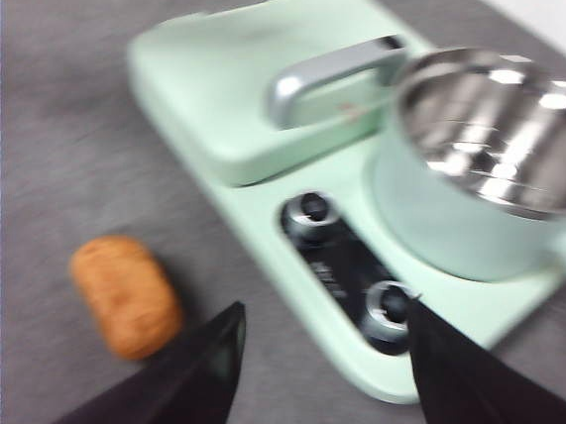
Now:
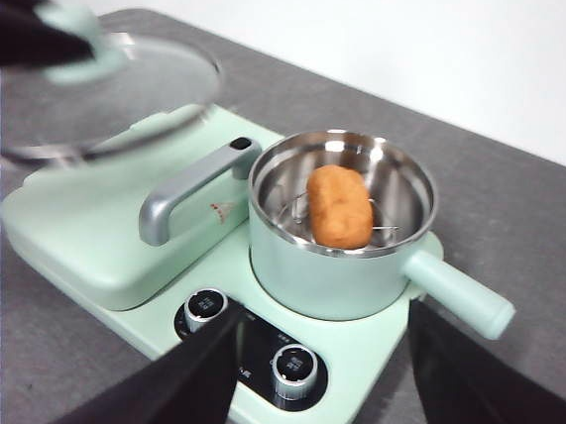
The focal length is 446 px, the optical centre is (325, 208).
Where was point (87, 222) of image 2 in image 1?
[214, 83]
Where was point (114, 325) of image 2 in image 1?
[212, 198]
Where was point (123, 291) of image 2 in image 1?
[233, 167]
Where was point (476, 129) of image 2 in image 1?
out of view
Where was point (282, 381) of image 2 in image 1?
[372, 316]
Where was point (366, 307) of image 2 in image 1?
[483, 269]
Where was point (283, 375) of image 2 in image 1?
[376, 311]
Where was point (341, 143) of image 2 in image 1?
[517, 74]
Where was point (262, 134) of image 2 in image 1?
[416, 39]
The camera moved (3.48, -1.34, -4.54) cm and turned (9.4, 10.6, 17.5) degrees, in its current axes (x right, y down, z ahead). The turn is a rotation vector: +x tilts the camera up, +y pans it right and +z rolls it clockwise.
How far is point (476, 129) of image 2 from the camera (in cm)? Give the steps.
In image 1: out of view, so can't triangulate
Depth: about 72.8 cm
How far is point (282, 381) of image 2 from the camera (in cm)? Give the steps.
In image 1: (372, 316)
Lens distortion: small
Corrected for the turn = (372, 316) rotated by (-9.4, -10.6, -17.5) degrees = (334, 387)
Disparity in x = 334 - 282 = 52 px
Pixels from centre = 334 - 325 = 9 px
Depth = (focal length * move right - pixels from centre * move ahead) / disparity = (446 * 3.48 - 9 * (-4.54)) / 52 = (1552.08 - (-40.86)) / 52 = 1592.94 / 52 = 30.6 cm
